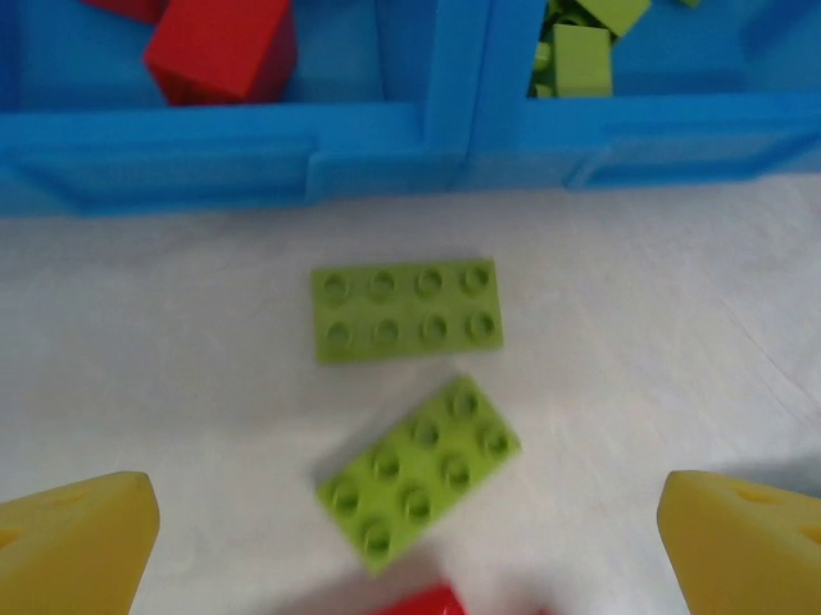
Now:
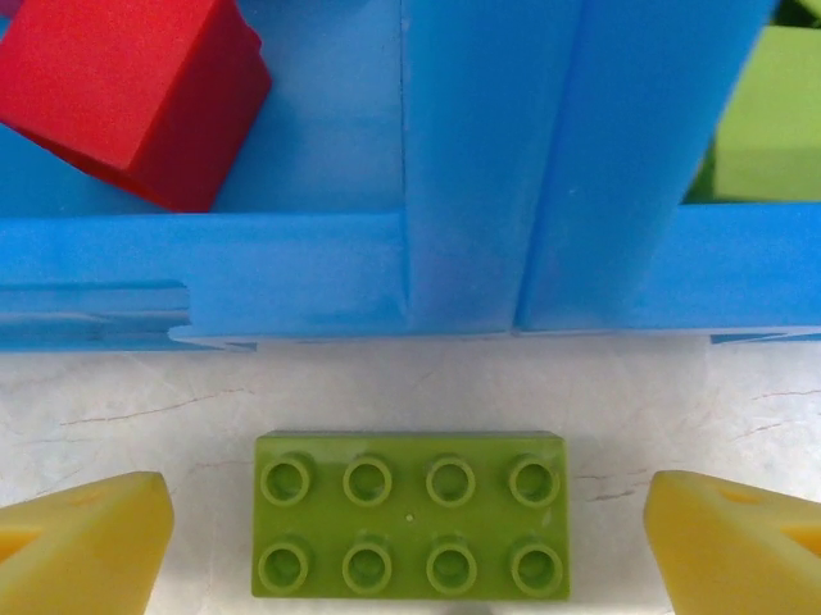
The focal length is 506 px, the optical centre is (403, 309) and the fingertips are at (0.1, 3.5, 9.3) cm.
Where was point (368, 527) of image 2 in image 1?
[386, 311]
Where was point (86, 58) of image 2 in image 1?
[211, 34]
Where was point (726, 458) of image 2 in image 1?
[585, 275]
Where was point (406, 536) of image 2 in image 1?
[408, 314]
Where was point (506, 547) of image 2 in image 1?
[466, 315]
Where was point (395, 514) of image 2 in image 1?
[401, 303]
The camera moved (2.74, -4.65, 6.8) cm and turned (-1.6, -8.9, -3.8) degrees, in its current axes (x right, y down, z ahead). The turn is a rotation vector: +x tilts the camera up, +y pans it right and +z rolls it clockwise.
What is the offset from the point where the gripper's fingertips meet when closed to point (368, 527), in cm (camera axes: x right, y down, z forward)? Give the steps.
Match in image 1: (386, 311)
Lens distortion: small
Corrected for the turn = (386, 311) rotated by (1.6, 8.9, 3.8) degrees = (465, 298)
Parallax in y = 298 − 527 = -229 px
Pixels from centre = 298 − 309 = -11 px
Depth = (focal length × move down − pixels from centre × move ahead) / parallax = (506 × (-4.65) − (-11) × 6.8) / (-229) = (-2352.9 − (-74.8)) / (-229) = -2278.1 / (-229) = 9.9 cm
Right of the camera = (x − centre x) × depth / focal length = (368 − 403) × 9.9 / 506 = -0.7 cm
Down from the camera = (y − centre y) × depth / focal length = (527 − 309) × 9.9 / 506 = 4.3 cm
Offset = (right, down, depth) − fingertips = (-0.7, 4.3, 9.9) − (0.1, 3.5, 9.3) = (-0.8, 0.8, 0.6) cm
Between the fingers? maybe
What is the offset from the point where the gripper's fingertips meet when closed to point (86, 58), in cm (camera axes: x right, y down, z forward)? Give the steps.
Match in image 1: (211, 34)
Lens distortion: small
Corrected for the turn = (211, 34) rotated by (1.6, 8.9, 3.8) degrees = (313, 18)
Parallax in x = 313 − 86 = 227 px
Pixels from centre = 313 − 403 = -90 px
Depth = (focal length × move right − pixels from centre × move ahead) / parallax = (506 × 2.74 − (-90) × 6.8) / 227 = (1386.44 − (-612)) / 227 = 1998.44 / 227 = 8.8 cm
Right of the camera = (x − centre x) × depth / focal length = (86 − 403) × 8.8 / 506 = -5.5 cm
Down from the camera = (y − centre y) × depth / focal length = (58 − 309) × 8.8 / 506 = -4.4 cm
Offset = (right, down, depth) − fingertips = (-5.5, -4.4, 8.8) − (0.1, 3.5, 9.3) = (-5.6, -7.9, -0.5) cm
Between the fingers? no
